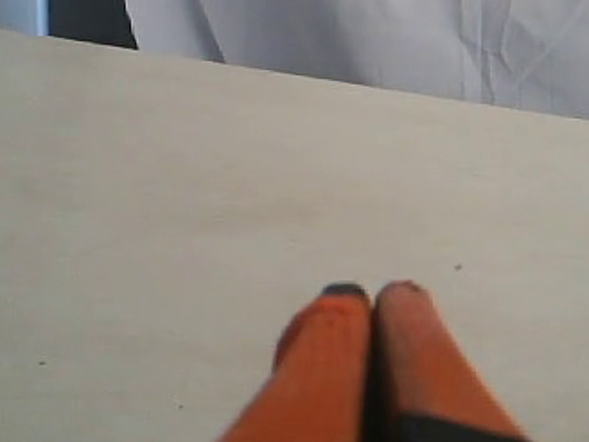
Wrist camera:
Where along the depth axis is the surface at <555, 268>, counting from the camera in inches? 19.6
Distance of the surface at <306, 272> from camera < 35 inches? yes
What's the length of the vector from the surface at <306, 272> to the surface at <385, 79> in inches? 15.2
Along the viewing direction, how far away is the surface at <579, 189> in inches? 22.8
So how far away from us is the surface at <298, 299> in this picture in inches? 17.8
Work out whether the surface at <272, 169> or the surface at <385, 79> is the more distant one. surface at <385, 79>
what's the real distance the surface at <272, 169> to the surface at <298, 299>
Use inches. 5.0
